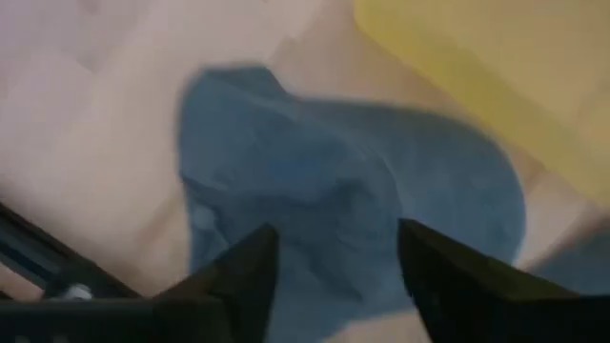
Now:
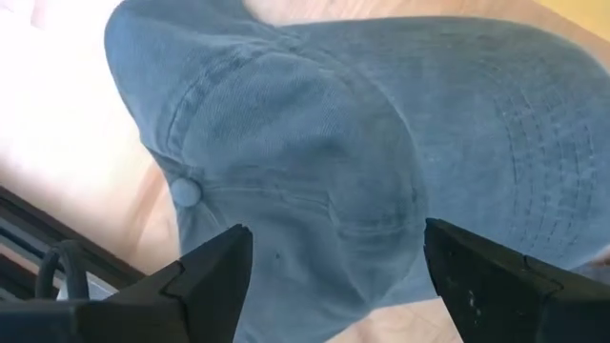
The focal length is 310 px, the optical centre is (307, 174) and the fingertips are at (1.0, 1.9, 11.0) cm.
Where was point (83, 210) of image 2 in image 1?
[90, 233]
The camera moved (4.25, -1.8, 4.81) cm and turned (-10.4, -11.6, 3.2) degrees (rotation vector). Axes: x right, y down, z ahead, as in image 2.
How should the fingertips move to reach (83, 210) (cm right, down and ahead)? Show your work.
Match in image 1: (90, 233)
Lens distortion: small
Corrected for the turn = (90, 233) rotated by (10.4, 11.6, -3.2) degrees = (178, 182)
Shift in x = 178 - 83 = 95 px
Pixels from centre = 178 - 307 = -129 px
Depth = (focal length * move right - pixels from centre * move ahead) / shift = (310 * 4.25 - (-129) * 4.81) / 95 = (1317.5 - (-620.49)) / 95 = 1937.99 / 95 = 20.4 cm
Right of the camera: about -15.0 cm
Down from the camera: about 2.4 cm
From the fingertips = (right, down, depth) - fingertips = (-15.0, 2.4, 20.4) - (1.0, 1.9, 11.0) = (-16.0, 0.5, 9.4) cm
Between the fingers? no
